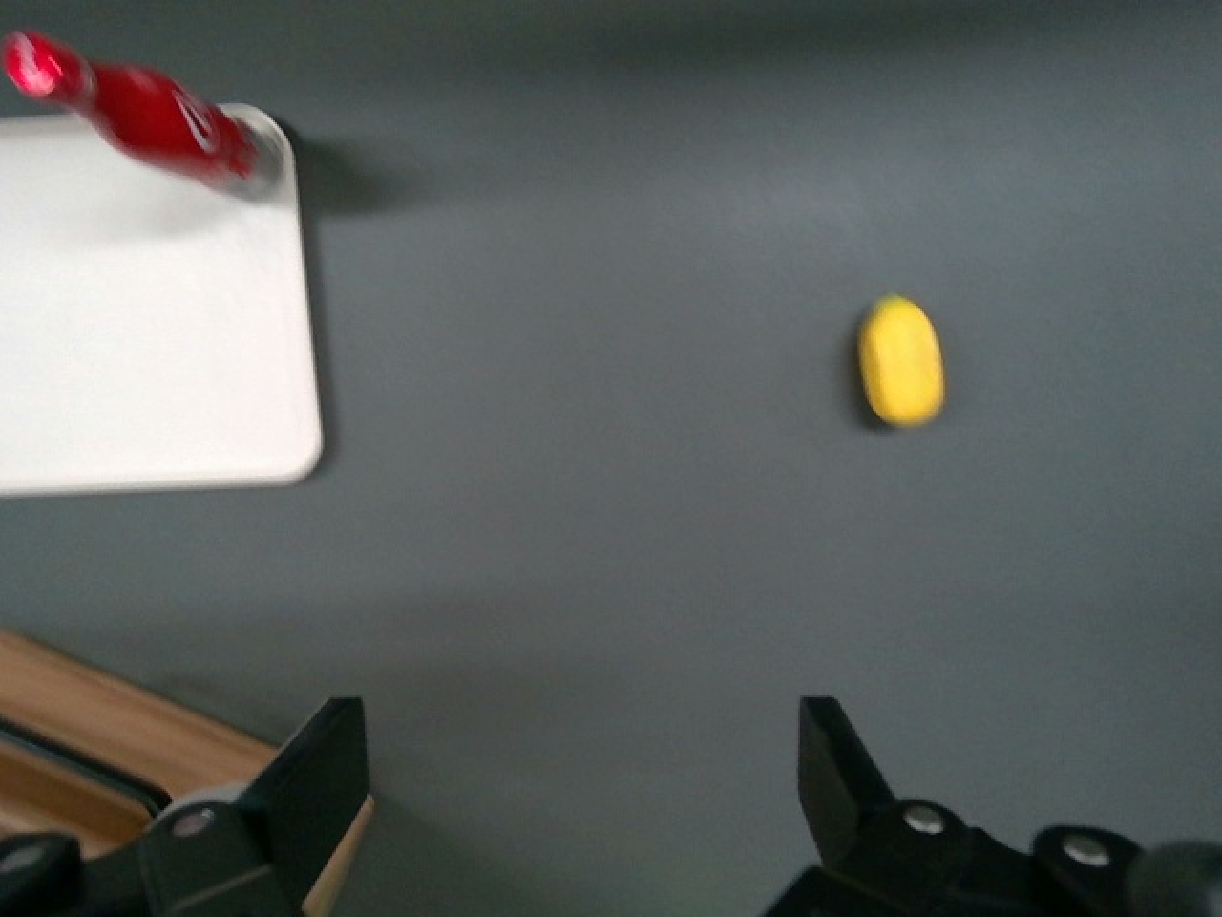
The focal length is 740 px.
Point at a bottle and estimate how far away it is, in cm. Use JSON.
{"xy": [142, 113], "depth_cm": 39.8}
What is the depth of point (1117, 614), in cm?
55.8
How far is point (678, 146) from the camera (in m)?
0.519
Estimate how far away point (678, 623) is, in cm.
56.5
